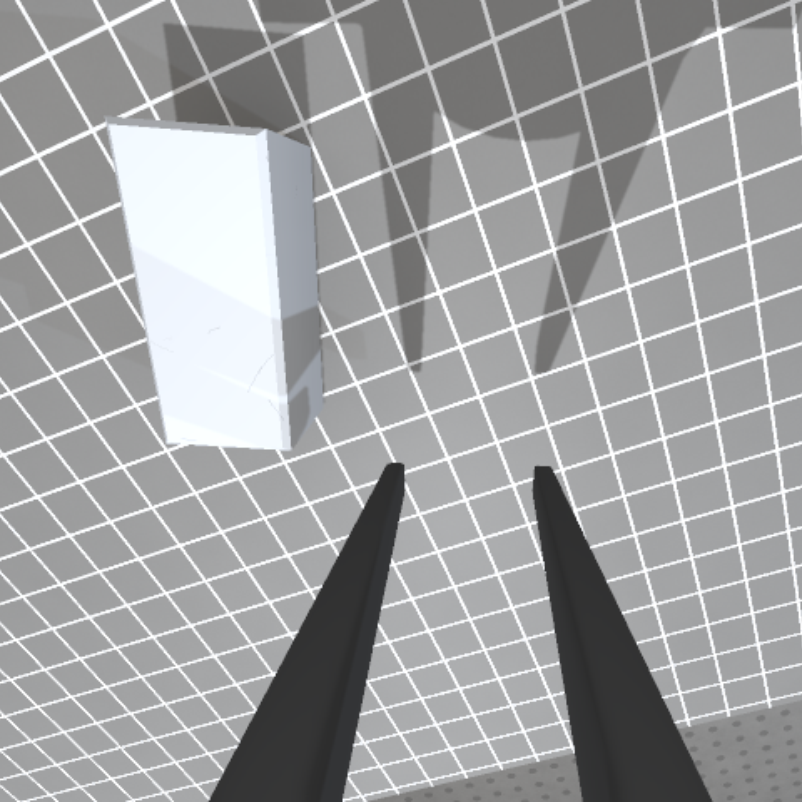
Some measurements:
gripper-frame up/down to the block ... 2 in up
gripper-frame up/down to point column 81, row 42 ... 4 in up
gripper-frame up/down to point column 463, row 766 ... 6 in down
